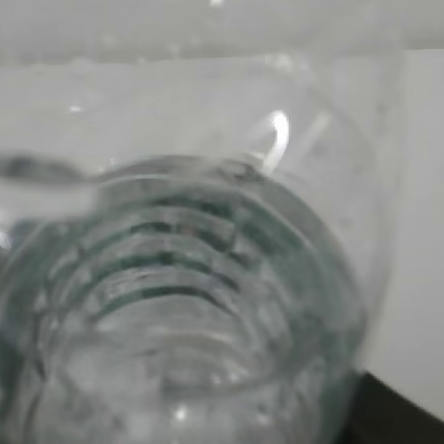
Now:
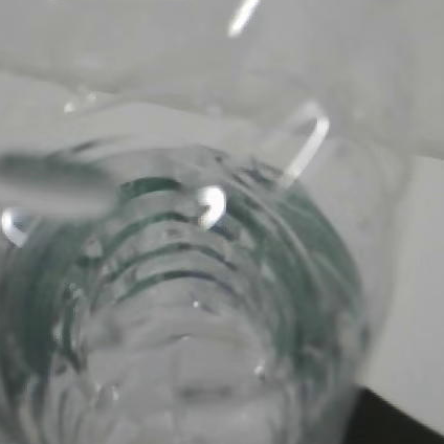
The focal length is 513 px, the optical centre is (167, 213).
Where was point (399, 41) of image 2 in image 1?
out of view
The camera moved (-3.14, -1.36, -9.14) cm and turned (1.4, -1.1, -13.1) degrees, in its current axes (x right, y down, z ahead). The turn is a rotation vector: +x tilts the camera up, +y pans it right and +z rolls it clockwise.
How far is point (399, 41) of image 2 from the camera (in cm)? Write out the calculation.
In image 1: out of view, so can't triangulate
Estimated depth ≈ 41.6 cm
